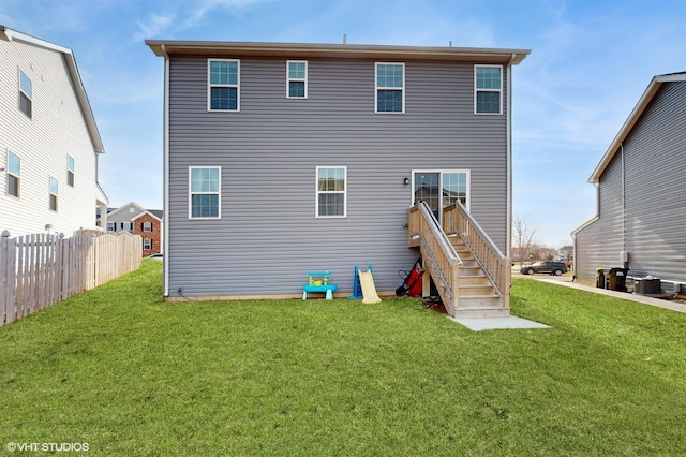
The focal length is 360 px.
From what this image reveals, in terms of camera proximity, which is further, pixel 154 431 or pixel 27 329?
pixel 27 329

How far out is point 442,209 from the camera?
9891 mm

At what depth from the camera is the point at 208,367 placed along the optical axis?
4363 mm

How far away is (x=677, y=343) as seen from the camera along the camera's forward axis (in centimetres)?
576

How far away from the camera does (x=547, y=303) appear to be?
8.97 m

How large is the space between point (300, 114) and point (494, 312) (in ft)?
22.2

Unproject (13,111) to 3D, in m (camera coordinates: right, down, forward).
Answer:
(-9.72, -3.46, 10.49)

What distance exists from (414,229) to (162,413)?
7.14 meters

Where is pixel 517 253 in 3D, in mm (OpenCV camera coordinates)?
(22306, 3226, 45562)

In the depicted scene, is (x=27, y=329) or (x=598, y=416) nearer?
(x=598, y=416)

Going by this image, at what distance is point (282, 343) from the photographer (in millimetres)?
5297

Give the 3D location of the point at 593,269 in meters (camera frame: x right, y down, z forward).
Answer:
(11.54, 1.90, 16.41)

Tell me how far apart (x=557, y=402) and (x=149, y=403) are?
13.2 feet

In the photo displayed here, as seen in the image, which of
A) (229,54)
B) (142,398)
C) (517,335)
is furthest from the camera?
(229,54)

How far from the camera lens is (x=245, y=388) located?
3.76 meters

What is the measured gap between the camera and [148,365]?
4.45m

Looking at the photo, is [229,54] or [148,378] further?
[229,54]

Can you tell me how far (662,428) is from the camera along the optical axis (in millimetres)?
3086

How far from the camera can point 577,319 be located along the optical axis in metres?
7.28

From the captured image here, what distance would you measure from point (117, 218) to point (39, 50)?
103 feet

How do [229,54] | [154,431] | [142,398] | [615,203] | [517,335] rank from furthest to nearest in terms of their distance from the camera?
[615,203]
[229,54]
[517,335]
[142,398]
[154,431]

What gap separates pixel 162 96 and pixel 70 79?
9.02 meters

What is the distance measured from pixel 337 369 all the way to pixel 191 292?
20.5 ft
